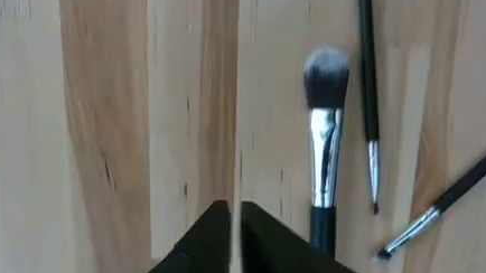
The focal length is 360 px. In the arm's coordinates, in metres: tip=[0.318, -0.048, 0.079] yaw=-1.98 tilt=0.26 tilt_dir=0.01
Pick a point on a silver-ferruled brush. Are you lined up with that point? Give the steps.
Silver-ferruled brush: at (326, 143)
Going straight down, the gripper lands at: (243, 179)
Gap right in the image ≈ 0.040 m
Gap up in the image ≈ 0.018 m
Image right, in the arm's axes = (cos(yaw), sin(yaw)) = (cos(-1.98), sin(-1.98)) = (-0.398, -0.917)
Image up, in the arm's axes = (-sin(yaw), cos(yaw)) = (0.917, -0.398)
Move = gap right × image right + gap up × image up = 0.040 × (-0.398, -0.917) + 0.018 × (0.917, -0.398) = (0.001, -0.044) m
New position = tip + move = (0.318, -0.048) + (0.001, -0.044) = (0.319, -0.092) m
Distance to move = √(0.001² + (-0.044)²) = 0.044 m
Lined up (within 0.02 m)? 0.044 ≥ 0.02, so no
